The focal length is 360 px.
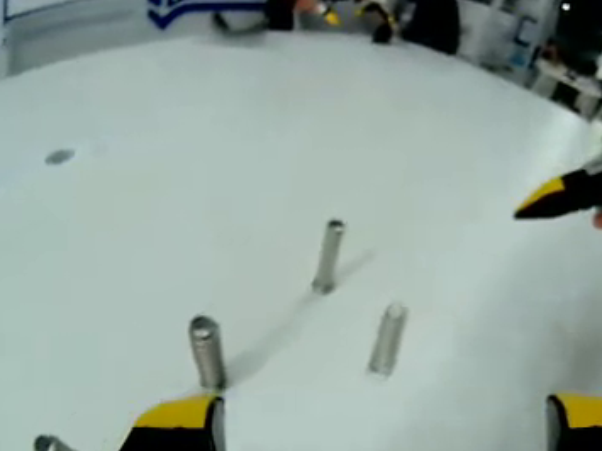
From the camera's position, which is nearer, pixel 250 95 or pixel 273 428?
pixel 273 428

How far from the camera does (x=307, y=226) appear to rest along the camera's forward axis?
0.319m

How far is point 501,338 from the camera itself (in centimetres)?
23.7

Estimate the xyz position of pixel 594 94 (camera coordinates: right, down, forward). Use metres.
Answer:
(4.034, -1.964, 3.609)

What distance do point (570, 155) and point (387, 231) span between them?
64.5cm

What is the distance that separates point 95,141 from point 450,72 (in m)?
1.130

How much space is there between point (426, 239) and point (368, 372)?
160mm

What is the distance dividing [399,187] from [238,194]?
18.0 centimetres

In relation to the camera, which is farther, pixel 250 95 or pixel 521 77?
pixel 521 77

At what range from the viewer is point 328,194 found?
0.366 metres

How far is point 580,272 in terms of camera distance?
310 mm

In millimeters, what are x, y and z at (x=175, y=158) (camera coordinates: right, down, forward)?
(-144, -74, 386)

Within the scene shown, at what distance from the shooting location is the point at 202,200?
1.086 ft

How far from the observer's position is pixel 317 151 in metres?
0.436

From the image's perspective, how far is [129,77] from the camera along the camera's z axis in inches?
24.00

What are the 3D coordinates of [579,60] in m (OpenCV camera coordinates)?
(3.972, -2.576, 3.765)

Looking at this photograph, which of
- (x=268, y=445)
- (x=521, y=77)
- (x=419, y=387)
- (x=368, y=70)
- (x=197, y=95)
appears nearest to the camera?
(x=268, y=445)

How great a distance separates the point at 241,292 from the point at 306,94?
45.9 cm

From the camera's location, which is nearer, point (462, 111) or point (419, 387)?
point (419, 387)

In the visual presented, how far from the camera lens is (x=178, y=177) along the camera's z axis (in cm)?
35.6

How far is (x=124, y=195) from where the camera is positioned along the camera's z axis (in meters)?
0.323

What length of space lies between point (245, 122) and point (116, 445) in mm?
414

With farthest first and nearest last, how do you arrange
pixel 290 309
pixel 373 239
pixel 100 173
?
pixel 100 173 → pixel 373 239 → pixel 290 309
